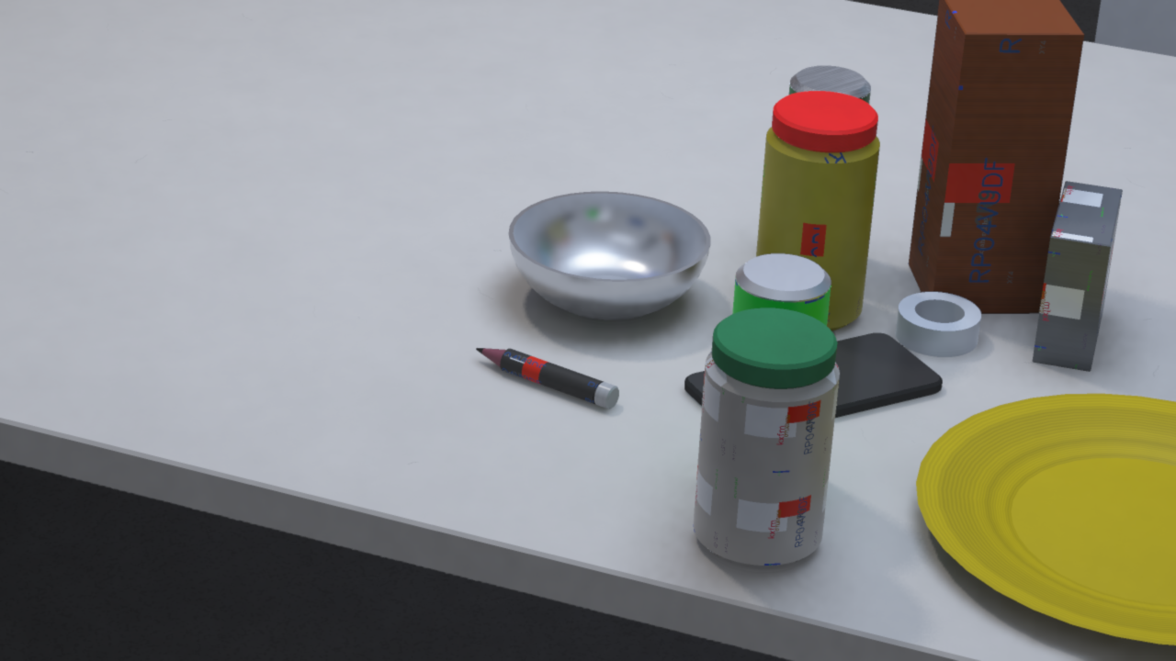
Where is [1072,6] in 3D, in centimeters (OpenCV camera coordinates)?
(75.6, -50.5, 385.7)

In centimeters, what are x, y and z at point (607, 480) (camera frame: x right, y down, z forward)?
(1.1, 8.6, 142.3)

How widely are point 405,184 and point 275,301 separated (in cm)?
19.7

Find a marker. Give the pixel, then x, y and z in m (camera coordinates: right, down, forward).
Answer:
(554, 376), at (-0.020, 0.028, 1.503)

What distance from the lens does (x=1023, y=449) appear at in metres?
1.456

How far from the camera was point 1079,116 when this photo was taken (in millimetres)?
1920

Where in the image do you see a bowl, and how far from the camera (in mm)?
(608, 252), 1654 mm

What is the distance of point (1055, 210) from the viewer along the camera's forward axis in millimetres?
1591

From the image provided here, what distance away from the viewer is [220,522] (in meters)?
2.477

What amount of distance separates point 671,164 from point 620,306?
0.277 metres

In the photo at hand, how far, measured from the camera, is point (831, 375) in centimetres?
131.3

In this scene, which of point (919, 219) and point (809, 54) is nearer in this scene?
point (919, 219)

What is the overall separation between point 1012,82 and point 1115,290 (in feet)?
0.644

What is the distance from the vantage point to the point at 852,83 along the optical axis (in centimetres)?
161.2

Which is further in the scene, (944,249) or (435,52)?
(435,52)

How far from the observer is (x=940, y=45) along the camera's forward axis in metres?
1.588

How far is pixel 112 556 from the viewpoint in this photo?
2.416 metres

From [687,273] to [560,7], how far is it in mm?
569

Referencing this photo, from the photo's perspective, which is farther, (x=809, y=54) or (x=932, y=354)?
(x=809, y=54)
